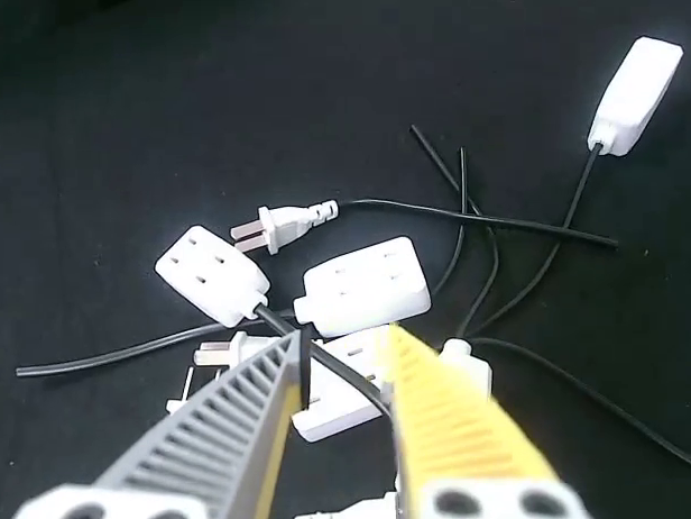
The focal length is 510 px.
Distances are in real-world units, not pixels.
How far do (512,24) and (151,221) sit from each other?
0.228m

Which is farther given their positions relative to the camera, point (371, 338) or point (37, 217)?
point (37, 217)

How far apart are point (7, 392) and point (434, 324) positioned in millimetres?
194

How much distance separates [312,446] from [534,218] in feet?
0.451

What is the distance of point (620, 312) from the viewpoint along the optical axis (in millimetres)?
207

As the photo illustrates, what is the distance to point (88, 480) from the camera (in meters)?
0.206

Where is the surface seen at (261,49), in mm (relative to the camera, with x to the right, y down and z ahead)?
(-52, -129, 314)

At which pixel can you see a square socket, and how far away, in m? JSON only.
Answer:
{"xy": [211, 276], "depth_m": 0.215}

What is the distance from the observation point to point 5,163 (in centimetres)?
30.0

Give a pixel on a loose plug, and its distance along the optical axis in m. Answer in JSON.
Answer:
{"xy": [280, 226], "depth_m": 0.229}

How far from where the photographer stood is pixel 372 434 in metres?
0.198

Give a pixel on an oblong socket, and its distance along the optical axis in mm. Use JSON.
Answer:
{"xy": [362, 283], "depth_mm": 206}

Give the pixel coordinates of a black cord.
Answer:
[346,378]

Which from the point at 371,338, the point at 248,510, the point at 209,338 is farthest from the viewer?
the point at 209,338

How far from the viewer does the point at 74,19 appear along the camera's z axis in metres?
0.361

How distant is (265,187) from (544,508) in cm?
21.4

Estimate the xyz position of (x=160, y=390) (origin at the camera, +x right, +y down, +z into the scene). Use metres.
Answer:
(-0.079, 0.056, 0.218)

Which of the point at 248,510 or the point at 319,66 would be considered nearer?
the point at 248,510

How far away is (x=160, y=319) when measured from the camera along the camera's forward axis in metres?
0.234

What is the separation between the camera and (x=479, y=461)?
85 mm

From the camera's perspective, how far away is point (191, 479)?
7.9cm
